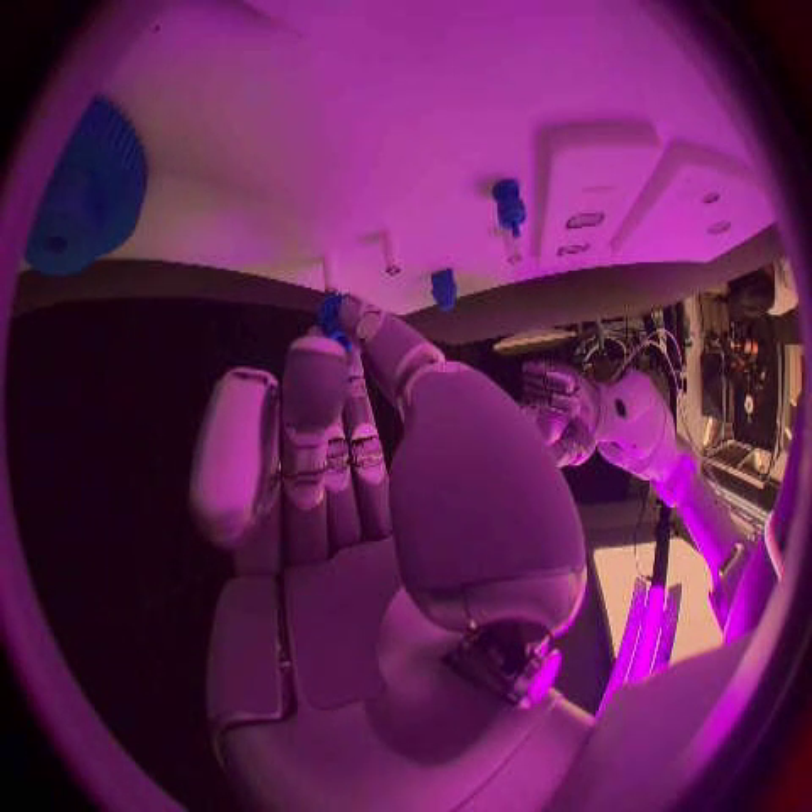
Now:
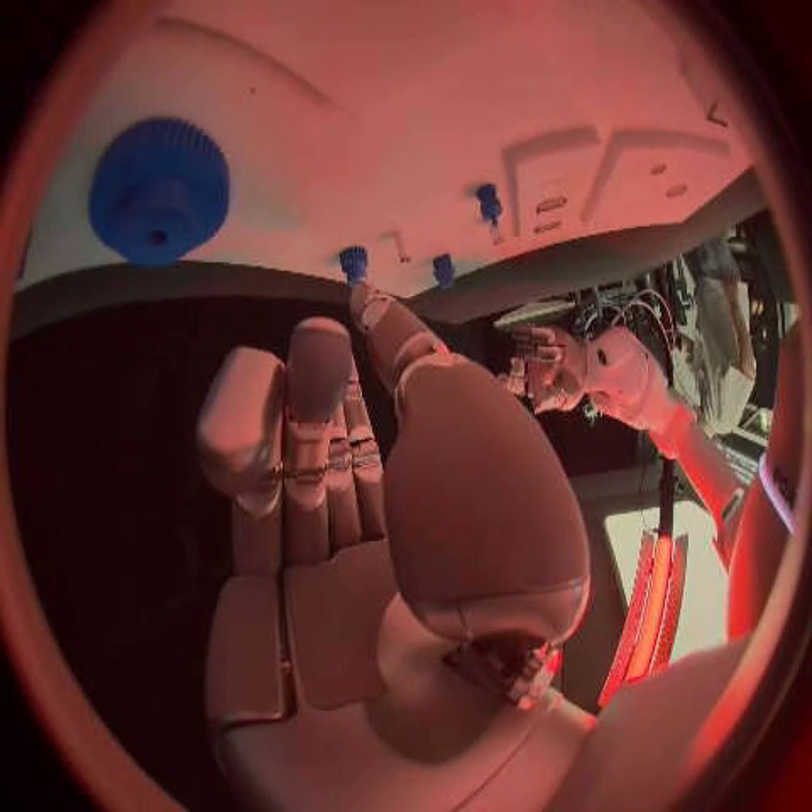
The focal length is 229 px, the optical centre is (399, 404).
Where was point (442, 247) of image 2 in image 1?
[444, 260]
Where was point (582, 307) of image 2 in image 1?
[583, 337]
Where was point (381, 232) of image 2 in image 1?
[366, 232]
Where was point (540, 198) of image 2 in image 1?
[574, 210]
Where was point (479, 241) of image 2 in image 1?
[490, 256]
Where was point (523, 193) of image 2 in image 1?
[555, 199]
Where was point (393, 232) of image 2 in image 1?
[381, 233]
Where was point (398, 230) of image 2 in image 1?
[387, 231]
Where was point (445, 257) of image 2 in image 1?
[447, 273]
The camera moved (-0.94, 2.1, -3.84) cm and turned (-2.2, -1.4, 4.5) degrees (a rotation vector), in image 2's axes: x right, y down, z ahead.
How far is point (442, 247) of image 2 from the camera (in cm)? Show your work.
Same point in image 1: (444, 260)
Lens distortion: too large to triangulate
Depth by eye ≈ 19.0 cm
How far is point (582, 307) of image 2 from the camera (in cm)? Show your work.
Same point in image 1: (583, 337)
Lens distortion: too large to triangulate
Depth by eye ≈ 111.3 cm
